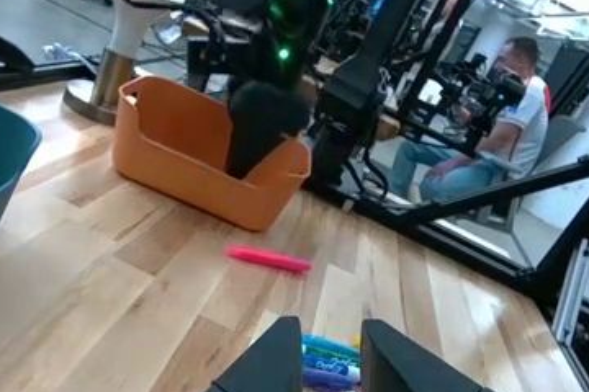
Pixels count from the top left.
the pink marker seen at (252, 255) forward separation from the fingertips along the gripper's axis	38 centimeters.
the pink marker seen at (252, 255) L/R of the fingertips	Left.
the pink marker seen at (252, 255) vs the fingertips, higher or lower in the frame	Higher.
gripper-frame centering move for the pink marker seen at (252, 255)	Left 5 centimeters, down 12 centimeters.
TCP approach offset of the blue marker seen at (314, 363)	25 centimeters.
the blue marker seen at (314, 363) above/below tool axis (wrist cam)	Down 16 centimeters.
